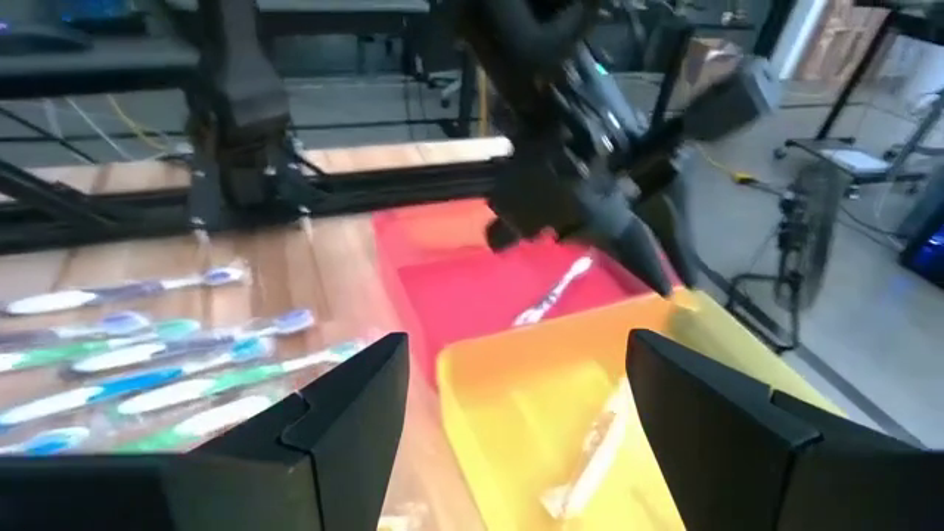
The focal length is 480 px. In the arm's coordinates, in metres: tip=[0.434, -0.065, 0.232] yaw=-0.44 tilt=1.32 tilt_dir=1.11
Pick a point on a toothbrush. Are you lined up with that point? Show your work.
Toothbrush: at (553, 295)
Where the gripper would land if lowered straight down: below the picture
Error right in the picture ≈ 0.079 m
Error up in the picture ≈ 0.302 m
Picture right, in the arm's axes = (cos(yaw), sin(yaw)) = (cos(-0.44), sin(-0.44)) = (0.905, -0.426)
Picture up, in the arm's axes = (-sin(yaw), cos(yaw)) = (0.426, 0.905)
Move = error right × picture right + error up × picture up = 0.079 × (0.905, -0.426) + 0.302 × (0.426, 0.905) = (0.200, 0.240) m
New position = tip + move = (0.434, -0.065) + (0.200, 0.240) = (0.634, 0.175) m
Length of the move = √(0.200² + 0.240²) = 0.312 m
Lined up (within 0.02 m)? 0.312 ≥ 0.02, so no
